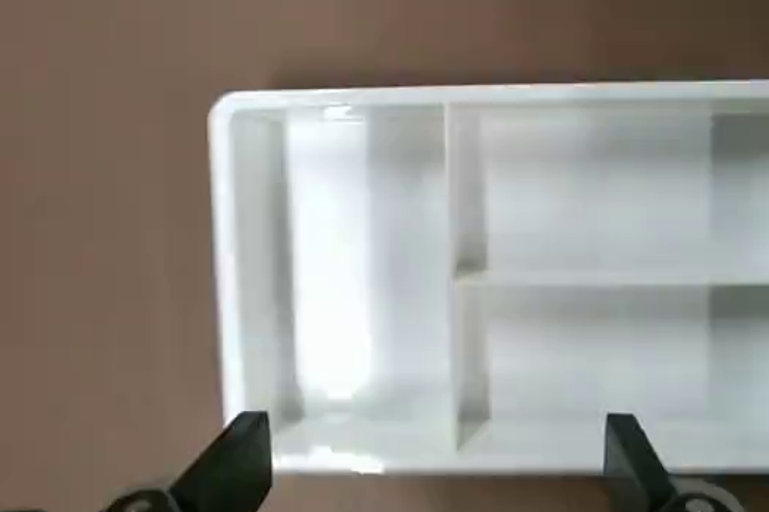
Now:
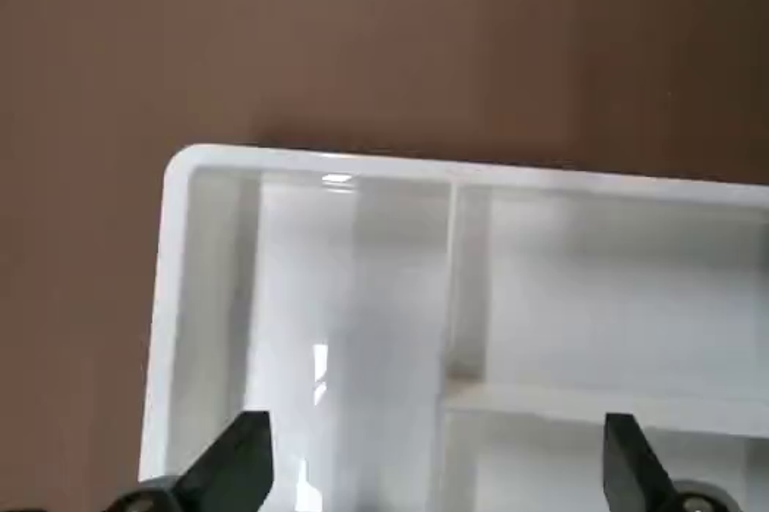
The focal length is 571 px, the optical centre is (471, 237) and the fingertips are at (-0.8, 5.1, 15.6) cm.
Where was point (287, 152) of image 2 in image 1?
[306, 92]
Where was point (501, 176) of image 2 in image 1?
[484, 94]
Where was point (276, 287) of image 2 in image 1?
[308, 210]
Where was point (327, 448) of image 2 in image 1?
[366, 337]
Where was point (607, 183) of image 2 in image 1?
[574, 92]
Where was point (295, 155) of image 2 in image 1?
[312, 94]
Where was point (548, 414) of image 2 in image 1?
[545, 288]
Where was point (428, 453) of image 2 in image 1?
[446, 334]
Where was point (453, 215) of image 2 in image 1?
[447, 132]
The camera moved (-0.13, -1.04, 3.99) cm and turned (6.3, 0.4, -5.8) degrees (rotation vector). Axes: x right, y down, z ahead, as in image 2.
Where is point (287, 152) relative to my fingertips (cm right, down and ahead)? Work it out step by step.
Same point in image 1: (306, 92)
Lens distortion: small
With the camera's turn undone = (306, 92) rotated by (-6.3, -0.4, 5.8) degrees = (318, 141)
Parallax in x = 318 - 287 = 31 px
Pixels from centre = 318 - 471 = -153 px
Depth = (focal length * move right - pixels from centre * move ahead) / parallax = (571 * (-0.13) - (-153) * 3.99) / 31 = (-74.23 - (-610.47)) / 31 = 536.24 / 31 = 17.3 cm
Right of the camera = (x - centre x) * depth / focal length = (287 - 471) * 17.3 / 571 = -5.6 cm
Down from the camera = (y - centre y) * depth / focal length = (152 - 237) * 17.3 / 571 = -2.6 cm
From the fingertips = (right, down, depth) - fingertips = (-5.6, -2.6, 17.3) - (-0.8, 5.1, 15.6) = (-4.8, -7.7, 1.7) cm
Is that point where the fingertips would close? no
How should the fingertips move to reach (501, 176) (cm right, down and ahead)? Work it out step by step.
Same point in image 1: (484, 94)
Lens distortion: small, but the point shifts too little to triangulate reliably
Depth by eye: about 17.8 cm
Right of the camera = (x - centre x) * depth / focal length = (501 - 471) * 17.8 / 571 = 0.9 cm
Down from the camera = (y - centre y) * depth / focal length = (176 - 237) * 17.8 / 571 = -1.9 cm
From the fingertips = (right, down, depth) - fingertips = (0.9, -1.9, 17.8) - (-0.8, 5.1, 15.6) = (1.7, -7.0, 2.2) cm
Is that point where the fingertips would close? no
